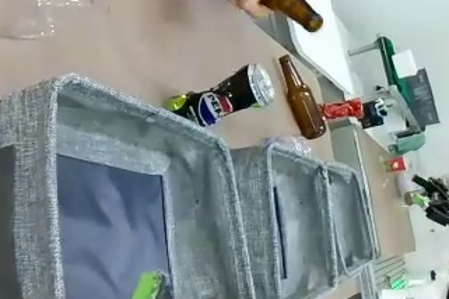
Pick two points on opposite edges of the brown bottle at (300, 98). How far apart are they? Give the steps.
Physical span ≈ 19.4 cm
Edge pixels: (282, 56), (317, 137)
Span in the image = √((317 - 282)² + (137 - 56)²) = 88 px
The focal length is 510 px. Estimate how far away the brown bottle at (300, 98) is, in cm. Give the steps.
Depth = focal length · physical span / span in the image = 510 · 19.4 / 88 = 112.4 cm
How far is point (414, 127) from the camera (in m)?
2.750
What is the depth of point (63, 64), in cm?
49.2
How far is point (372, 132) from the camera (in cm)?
243.6
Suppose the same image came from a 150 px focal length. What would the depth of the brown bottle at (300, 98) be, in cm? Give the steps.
Depth = focal length · physical span / span in the image = 150 · 19.4 / 88 = 33.1 cm
